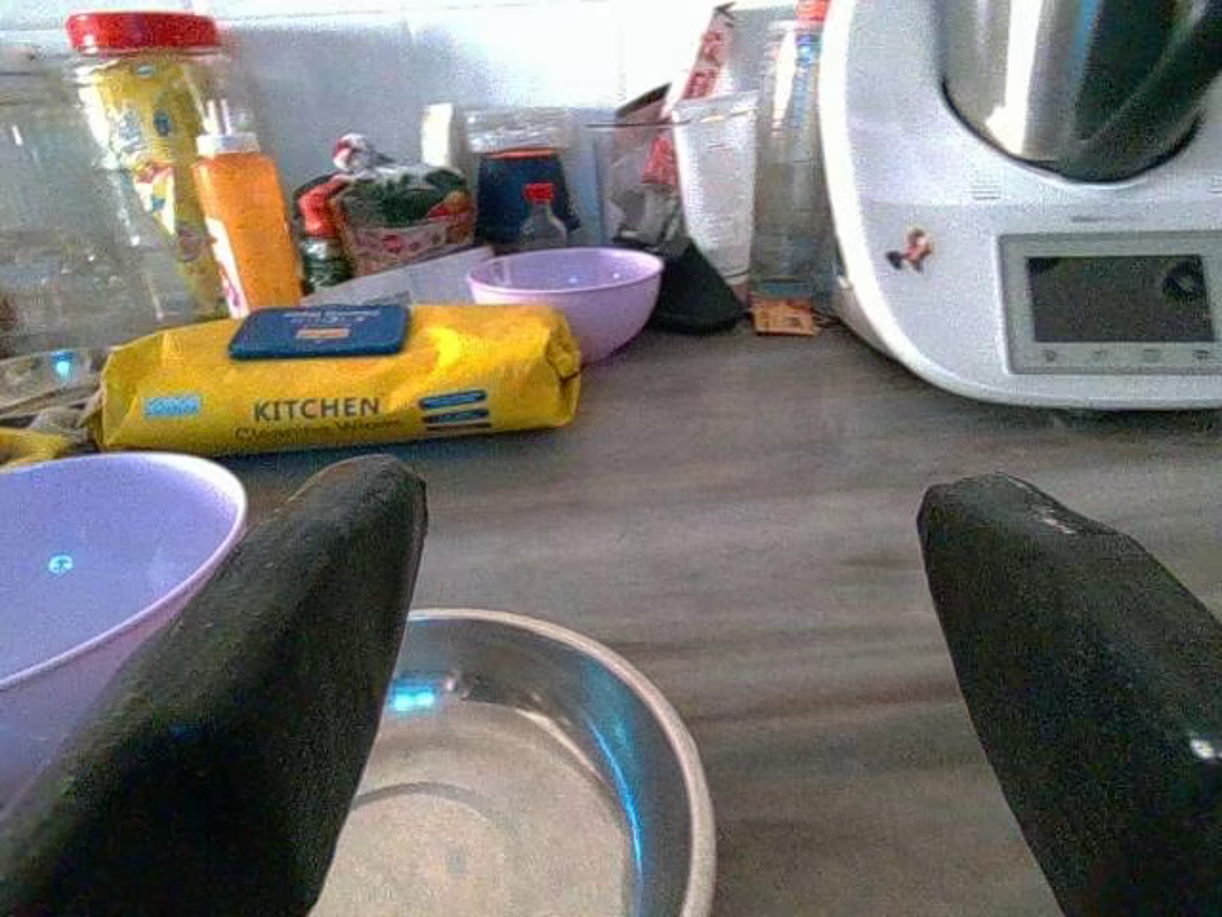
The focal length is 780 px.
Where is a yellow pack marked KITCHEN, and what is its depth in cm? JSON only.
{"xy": [344, 383], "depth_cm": 38.9}
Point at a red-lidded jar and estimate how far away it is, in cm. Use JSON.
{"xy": [144, 106], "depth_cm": 59.6}
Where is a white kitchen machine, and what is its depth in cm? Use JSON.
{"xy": [1032, 209], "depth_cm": 42.4}
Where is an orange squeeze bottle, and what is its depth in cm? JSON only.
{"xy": [249, 220], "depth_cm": 51.1}
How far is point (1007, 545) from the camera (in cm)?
8.2
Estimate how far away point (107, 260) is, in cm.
64.7
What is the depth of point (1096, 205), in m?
0.420
